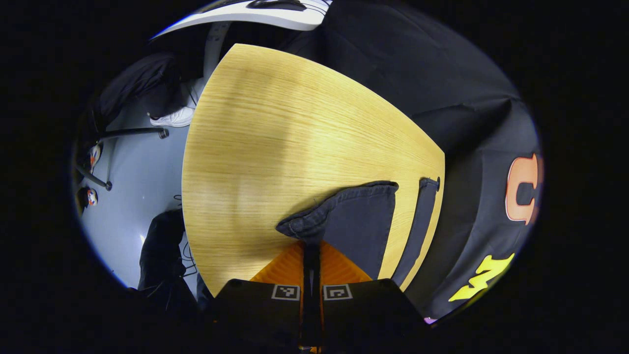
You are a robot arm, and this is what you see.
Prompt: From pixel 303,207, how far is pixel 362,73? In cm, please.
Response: 71.2 centimetres.

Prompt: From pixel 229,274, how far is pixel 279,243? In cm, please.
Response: 6.6 centimetres.

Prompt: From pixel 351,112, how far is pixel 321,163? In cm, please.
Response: 9.0 centimetres.

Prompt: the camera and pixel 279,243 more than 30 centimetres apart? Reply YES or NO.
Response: NO.

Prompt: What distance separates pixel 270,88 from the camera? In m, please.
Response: 0.122 metres.

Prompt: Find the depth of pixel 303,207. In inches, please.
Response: 5.9 inches.

